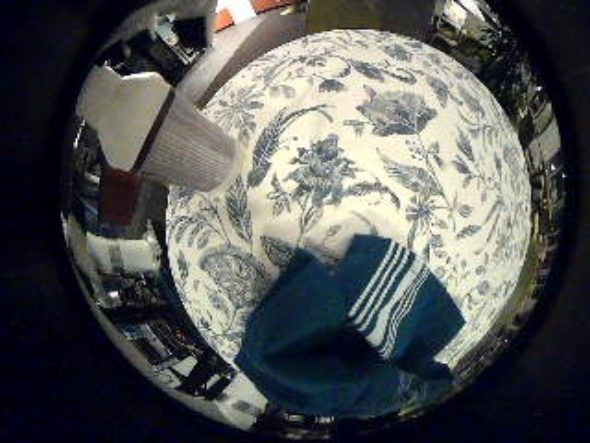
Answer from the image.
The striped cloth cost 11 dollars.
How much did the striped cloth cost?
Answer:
11 dollars
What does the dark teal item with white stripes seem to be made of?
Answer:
It seems to be made of fabric.
What's the z-distance of the surface at (273, 100) from the camera? I need it in centimeters.
Answer:
17.6
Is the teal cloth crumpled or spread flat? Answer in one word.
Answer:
Crumpled
Which is closer: the surface at (222, 250), the surface at (216, 119)?
Answer:
surface at (222, 250)
Give the depth of the surface at (343, 69) relative to the camera. I need it in centimeters.
Answer:
17.5
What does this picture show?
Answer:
A fisheye view of a pale cloth with a dark floral print, with a dark teal striped cloth lying on it and a ribbed, whitish object at the left.
The flower-patterned tablecloth @ (369, 139) — depth? I need it in centimeters.
Answer:
14.9
